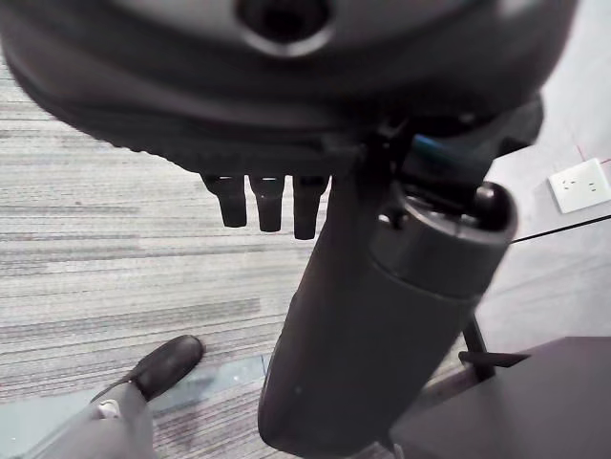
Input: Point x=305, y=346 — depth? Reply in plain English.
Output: The z-distance from the camera to point x=305, y=346 is 73 mm.
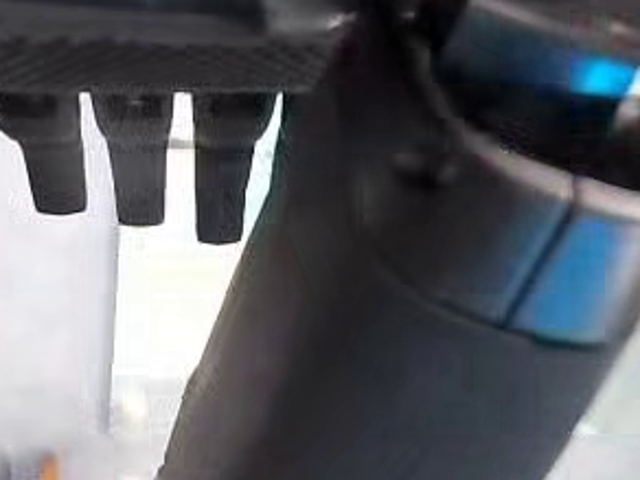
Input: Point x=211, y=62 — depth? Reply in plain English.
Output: The z-distance from the camera to point x=211, y=62 is 84 mm.
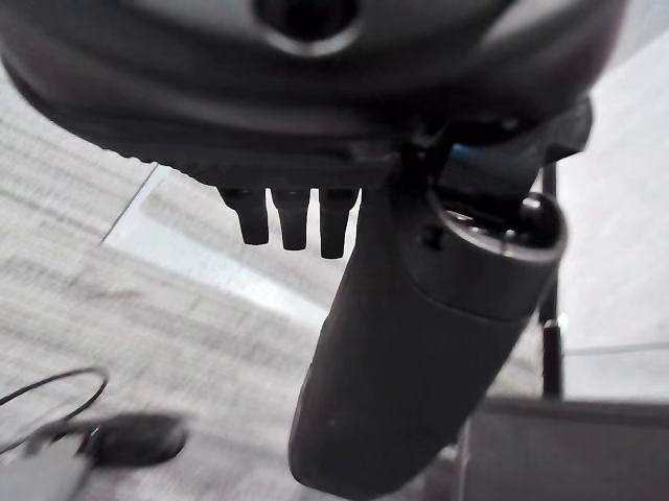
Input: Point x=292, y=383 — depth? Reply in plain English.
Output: The z-distance from the camera to point x=292, y=383 is 604 mm.
